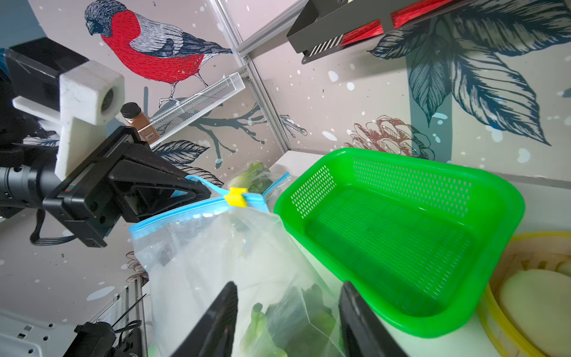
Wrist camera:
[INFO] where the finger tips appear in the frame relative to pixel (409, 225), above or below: below
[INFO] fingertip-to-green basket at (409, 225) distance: 39.7 cm
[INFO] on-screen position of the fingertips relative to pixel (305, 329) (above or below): above
